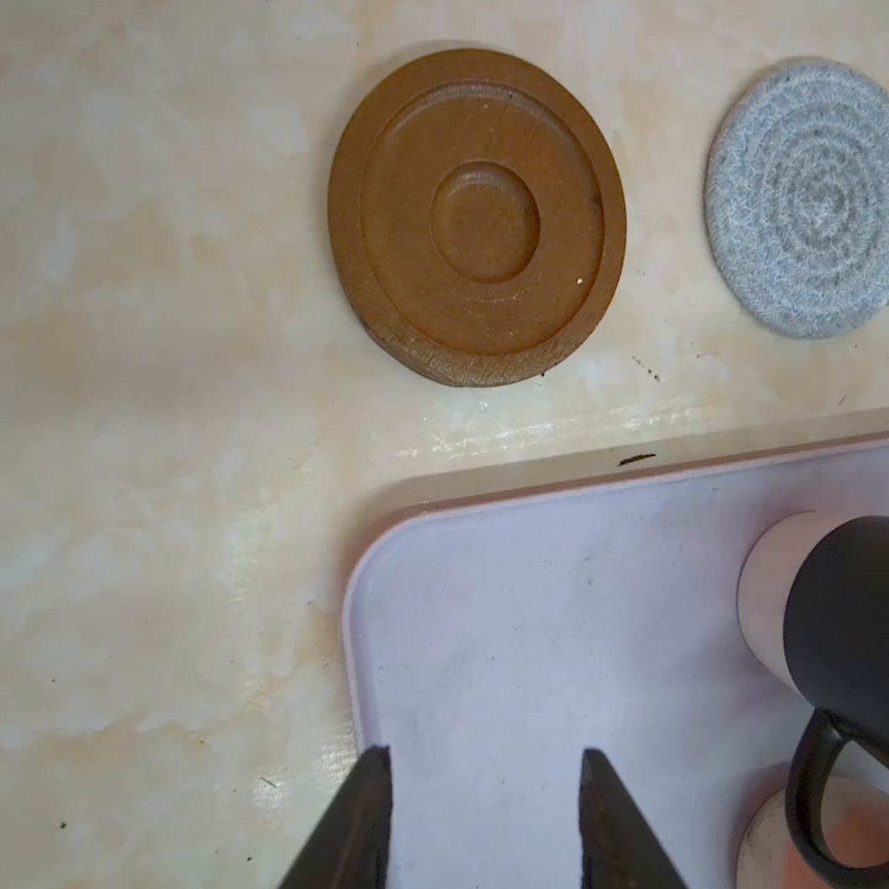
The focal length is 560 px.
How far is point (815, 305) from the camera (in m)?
0.236
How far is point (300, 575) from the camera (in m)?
0.203
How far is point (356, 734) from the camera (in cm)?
19.7
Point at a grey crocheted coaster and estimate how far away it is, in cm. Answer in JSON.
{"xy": [815, 168], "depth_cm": 23.3}
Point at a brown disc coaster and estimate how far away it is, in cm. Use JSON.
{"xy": [475, 189], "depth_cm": 20.4}
